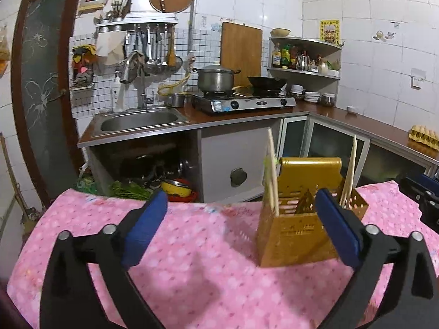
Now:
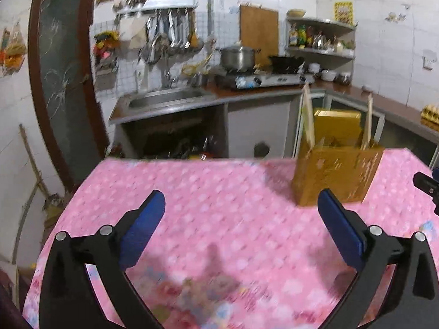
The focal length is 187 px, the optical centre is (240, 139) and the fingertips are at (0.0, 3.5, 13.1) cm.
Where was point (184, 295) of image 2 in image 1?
out of view
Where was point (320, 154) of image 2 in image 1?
[284, 219]
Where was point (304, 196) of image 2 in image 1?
[265, 257]
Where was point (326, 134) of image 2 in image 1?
[299, 187]
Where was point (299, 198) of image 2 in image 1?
[260, 258]
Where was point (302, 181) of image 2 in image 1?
[266, 237]
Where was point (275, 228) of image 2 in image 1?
[230, 294]
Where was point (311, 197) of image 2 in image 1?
[274, 259]
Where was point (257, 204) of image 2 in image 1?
[212, 262]
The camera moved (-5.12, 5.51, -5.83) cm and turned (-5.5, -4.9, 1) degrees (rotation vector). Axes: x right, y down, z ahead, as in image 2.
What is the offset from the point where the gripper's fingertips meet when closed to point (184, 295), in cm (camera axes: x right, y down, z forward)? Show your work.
In image 1: out of view, so can't triangulate
Estimated depth: about 17.1 cm
Right of the camera: about -7.2 cm
Down from the camera: about 20.4 cm
From the fingertips = (right, down, depth) - fingertips = (-7.2, 20.4, 17.1) - (0.0, 3.5, 13.1) = (-7.2, 16.9, 4.0) cm
Would closing now pinch that exact spot? no
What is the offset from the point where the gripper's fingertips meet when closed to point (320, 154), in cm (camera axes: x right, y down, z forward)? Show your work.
In image 1: (284, 219)
Lens distortion: too large to triangulate
Estimated depth: about 26.9 cm
Right of the camera: about 12.4 cm
Down from the camera: about 2.2 cm
From the fingertips = (right, down, depth) - fingertips = (12.4, 2.2, 26.9) - (0.0, 3.5, 13.1) = (12.4, -1.3, 13.8) cm
Would closing now pinch that exact spot? no
